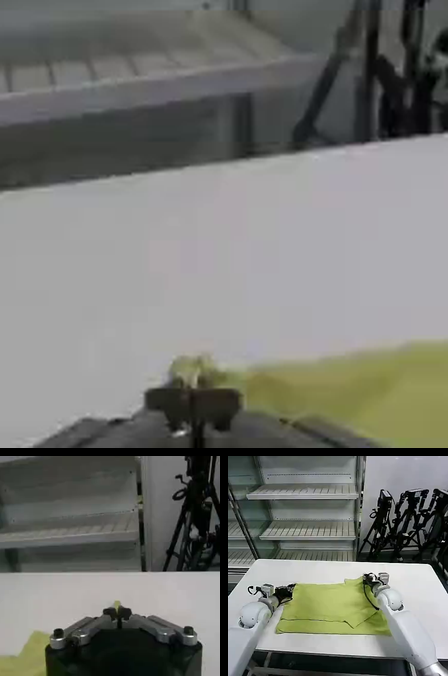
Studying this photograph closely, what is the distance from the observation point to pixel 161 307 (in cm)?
32.9

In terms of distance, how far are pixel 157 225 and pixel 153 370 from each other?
0.421 feet

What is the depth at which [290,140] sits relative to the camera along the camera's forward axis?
4.747 ft

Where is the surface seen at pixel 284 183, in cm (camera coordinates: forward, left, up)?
(44.5, -3.7, 2.6)

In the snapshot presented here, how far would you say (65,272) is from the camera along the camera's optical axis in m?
0.356

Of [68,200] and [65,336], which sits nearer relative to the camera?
[65,336]

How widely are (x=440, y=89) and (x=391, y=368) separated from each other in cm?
89.8

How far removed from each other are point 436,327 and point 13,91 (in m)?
0.697

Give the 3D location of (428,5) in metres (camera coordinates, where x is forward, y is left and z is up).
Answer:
(1.086, -0.310, 0.336)

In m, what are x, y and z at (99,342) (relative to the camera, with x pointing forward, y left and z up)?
(0.305, 0.057, -0.054)

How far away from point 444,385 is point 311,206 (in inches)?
6.17

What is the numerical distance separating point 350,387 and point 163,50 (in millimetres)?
841

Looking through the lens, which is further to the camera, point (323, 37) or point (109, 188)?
point (323, 37)

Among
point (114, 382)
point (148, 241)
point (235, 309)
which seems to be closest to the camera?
point (114, 382)

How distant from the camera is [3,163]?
1219mm

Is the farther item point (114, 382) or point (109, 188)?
point (109, 188)

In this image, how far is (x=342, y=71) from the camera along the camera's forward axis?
1343 mm

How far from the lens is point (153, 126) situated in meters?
1.290

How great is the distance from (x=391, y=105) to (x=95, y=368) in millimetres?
972

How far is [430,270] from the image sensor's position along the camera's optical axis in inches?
14.11

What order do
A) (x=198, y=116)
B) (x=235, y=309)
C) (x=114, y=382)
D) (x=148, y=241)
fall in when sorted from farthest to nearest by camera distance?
(x=198, y=116) > (x=148, y=241) > (x=235, y=309) > (x=114, y=382)

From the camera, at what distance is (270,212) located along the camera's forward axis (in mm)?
412

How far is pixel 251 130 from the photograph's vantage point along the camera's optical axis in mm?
1323
